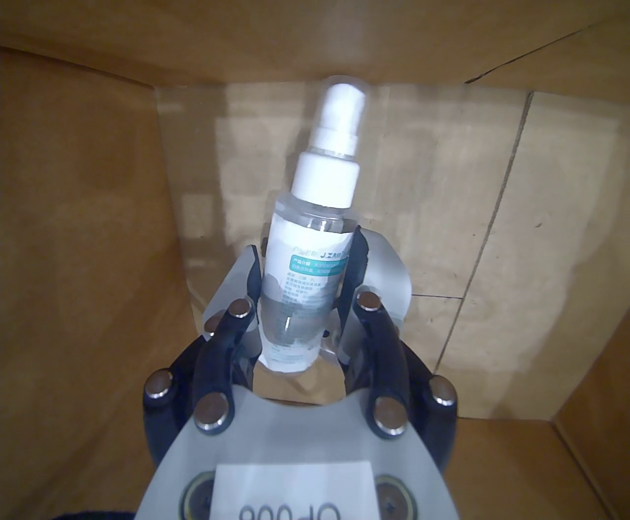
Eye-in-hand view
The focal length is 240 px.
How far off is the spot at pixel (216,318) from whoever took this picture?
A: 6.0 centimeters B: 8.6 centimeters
B
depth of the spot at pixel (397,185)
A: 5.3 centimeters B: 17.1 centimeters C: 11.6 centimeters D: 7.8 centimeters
C
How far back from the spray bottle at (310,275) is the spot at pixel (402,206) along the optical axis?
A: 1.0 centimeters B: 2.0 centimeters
B
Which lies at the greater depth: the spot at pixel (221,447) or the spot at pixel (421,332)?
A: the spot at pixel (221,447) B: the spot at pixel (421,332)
B
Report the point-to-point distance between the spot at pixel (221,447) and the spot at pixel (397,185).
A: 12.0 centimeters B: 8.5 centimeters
A
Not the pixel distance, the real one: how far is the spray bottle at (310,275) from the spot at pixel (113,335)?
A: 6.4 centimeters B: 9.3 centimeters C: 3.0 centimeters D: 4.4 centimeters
B
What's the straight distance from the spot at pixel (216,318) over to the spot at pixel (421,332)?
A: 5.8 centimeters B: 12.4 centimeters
B
